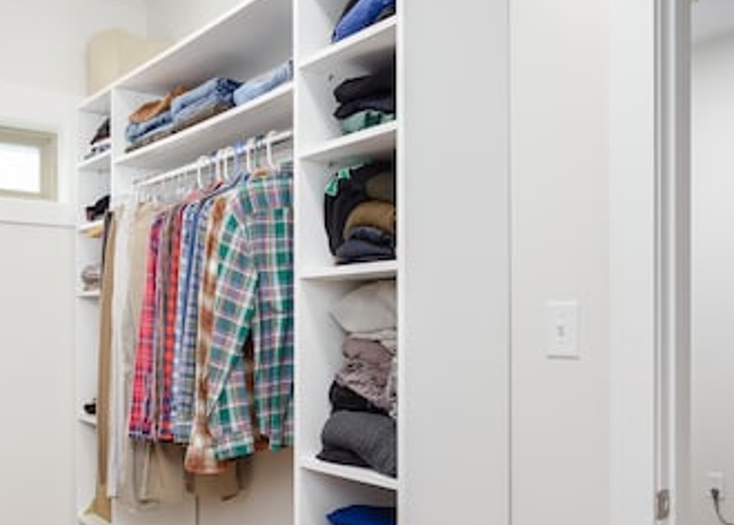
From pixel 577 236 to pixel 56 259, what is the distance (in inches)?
84.3

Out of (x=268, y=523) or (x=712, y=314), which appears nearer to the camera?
(x=268, y=523)

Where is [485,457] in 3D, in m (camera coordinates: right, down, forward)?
(0.27, 0.44, 1.75)

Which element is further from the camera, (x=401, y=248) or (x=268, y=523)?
(x=268, y=523)

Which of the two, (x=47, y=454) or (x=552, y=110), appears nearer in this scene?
(x=552, y=110)

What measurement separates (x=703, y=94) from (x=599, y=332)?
307 centimetres

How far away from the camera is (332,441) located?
5.85 feet

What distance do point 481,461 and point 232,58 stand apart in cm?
155

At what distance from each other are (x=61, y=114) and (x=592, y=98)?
2205mm

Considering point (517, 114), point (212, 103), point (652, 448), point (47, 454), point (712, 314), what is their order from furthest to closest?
point (712, 314)
point (47, 454)
point (212, 103)
point (517, 114)
point (652, 448)

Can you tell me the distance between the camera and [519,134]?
186 centimetres

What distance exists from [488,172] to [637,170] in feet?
1.08

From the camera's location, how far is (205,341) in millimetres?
2038

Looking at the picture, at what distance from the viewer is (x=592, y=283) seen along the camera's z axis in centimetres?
170

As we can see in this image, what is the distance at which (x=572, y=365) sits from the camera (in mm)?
1710

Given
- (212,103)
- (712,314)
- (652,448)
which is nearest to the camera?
(652,448)

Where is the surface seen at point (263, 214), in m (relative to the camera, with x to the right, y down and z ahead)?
(-0.28, -0.13, 2.09)

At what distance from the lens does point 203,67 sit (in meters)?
2.63

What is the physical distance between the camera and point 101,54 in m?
3.06

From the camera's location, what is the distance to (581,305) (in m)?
1.71

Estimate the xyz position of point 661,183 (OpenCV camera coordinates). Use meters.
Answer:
(0.56, -0.15, 1.61)

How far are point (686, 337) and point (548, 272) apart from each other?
1.01ft

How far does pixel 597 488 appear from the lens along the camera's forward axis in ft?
5.40
